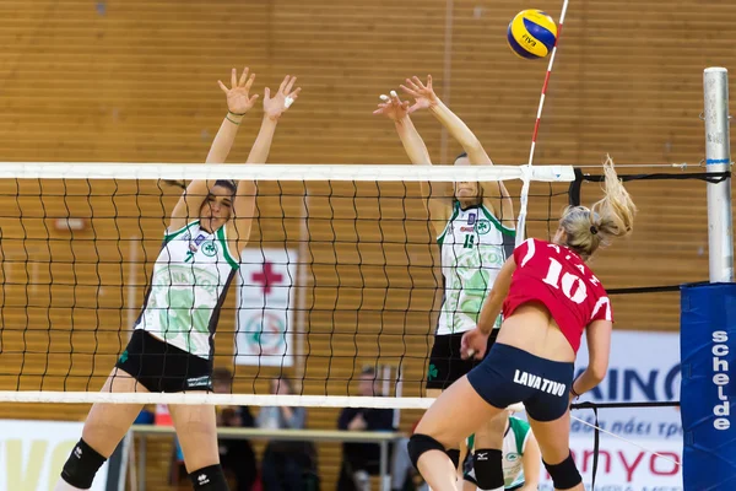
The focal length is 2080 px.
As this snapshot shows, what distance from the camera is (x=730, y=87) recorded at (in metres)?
21.3

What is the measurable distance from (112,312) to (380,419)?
3685 mm

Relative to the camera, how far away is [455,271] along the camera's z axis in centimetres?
1211

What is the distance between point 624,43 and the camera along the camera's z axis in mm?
21328

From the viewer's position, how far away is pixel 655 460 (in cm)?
1886

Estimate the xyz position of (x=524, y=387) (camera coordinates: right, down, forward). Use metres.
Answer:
(0.69, 0.63, 9.21)

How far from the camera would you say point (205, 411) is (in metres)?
11.0

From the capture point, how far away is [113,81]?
71.3 feet

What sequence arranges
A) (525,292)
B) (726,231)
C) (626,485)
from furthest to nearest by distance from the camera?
(626,485) > (726,231) > (525,292)

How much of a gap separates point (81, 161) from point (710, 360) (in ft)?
37.1

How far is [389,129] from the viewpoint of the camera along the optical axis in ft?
70.6

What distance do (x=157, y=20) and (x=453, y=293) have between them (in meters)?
10.6

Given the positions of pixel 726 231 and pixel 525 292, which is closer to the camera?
pixel 525 292

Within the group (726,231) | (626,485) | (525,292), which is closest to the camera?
(525,292)

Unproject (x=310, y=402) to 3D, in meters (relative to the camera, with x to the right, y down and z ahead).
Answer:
(-0.31, 0.86, 11.44)

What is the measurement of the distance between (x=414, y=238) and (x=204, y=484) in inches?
410

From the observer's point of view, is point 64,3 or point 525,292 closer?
point 525,292

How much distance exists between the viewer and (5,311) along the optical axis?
21.7m

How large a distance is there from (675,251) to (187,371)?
10.9m

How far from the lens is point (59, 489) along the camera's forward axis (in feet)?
36.6

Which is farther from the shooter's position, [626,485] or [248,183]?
[626,485]

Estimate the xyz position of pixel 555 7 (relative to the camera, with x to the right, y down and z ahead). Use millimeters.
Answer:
(1903, -2414, 21109)

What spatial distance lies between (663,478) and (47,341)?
21.7 ft
